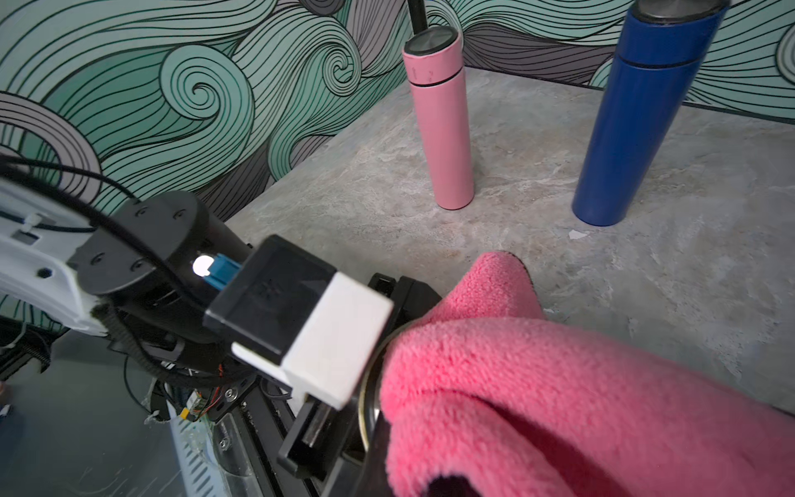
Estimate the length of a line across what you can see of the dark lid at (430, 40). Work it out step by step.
Physical span ~ 5.5 cm
Endpoints: (406, 52), (455, 29)
Apparent span = sqrt((455 - 406)**2 + (52 - 29)**2) = 54 px
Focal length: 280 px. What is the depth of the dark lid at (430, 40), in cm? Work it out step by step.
Distance from the camera = focal length * physical span / apparent span = 280 * 5.5 / 54 = 28.5 cm
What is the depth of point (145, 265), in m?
0.12
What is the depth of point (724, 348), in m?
0.27
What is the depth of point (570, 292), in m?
0.34
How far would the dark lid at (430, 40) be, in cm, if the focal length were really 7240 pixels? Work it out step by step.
Distance from the camera = focal length * physical span / apparent span = 7240 * 5.5 / 54 = 737.4 cm
